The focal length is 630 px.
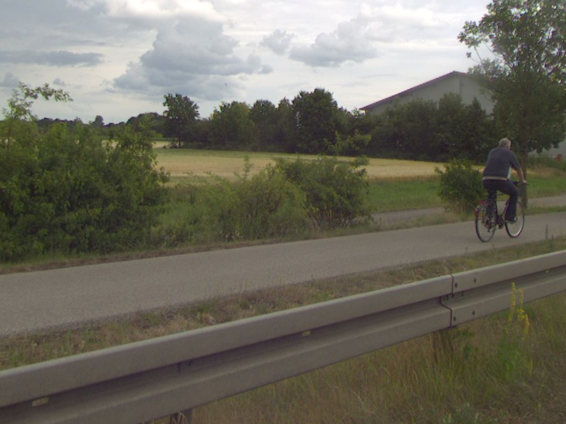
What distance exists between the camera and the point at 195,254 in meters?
9.22

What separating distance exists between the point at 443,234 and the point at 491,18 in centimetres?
1003

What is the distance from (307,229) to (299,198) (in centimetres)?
60

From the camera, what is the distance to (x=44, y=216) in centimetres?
893

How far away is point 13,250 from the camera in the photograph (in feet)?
27.6

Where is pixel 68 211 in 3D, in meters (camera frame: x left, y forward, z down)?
(3.21, 9.28, -0.01)

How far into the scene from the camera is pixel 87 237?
9.52m

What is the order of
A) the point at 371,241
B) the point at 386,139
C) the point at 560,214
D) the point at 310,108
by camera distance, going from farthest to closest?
the point at 310,108 > the point at 386,139 > the point at 560,214 > the point at 371,241

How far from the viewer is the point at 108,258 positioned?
28.9ft

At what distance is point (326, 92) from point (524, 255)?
6421cm

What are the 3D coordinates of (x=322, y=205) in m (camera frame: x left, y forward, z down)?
(-0.81, 13.79, -0.15)

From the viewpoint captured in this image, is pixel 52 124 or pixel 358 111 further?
pixel 358 111

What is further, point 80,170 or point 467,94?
point 467,94

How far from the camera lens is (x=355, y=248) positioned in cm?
1025

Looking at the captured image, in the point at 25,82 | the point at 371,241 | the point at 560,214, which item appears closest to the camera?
the point at 25,82

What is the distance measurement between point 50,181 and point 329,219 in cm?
683

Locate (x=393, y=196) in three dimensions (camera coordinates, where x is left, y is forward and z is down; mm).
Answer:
(-4299, 25615, -624)

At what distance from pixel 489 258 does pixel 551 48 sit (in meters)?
12.3

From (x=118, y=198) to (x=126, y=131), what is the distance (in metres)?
1.03

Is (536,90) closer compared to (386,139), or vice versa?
(536,90)

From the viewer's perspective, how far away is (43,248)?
9.02m

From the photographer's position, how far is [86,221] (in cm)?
965

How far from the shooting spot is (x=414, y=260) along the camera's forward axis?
366 inches
